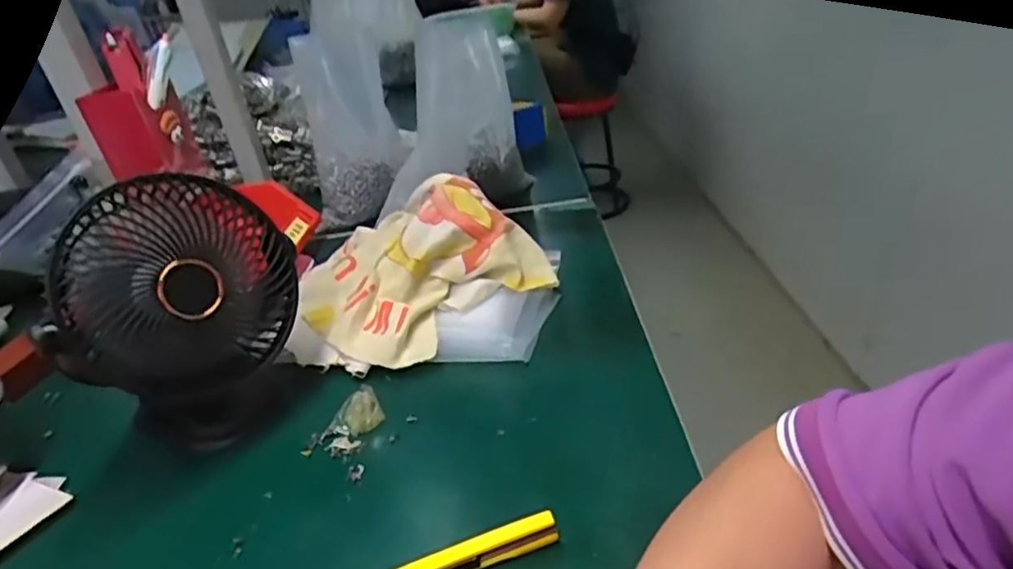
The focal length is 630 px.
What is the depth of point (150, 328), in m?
0.413
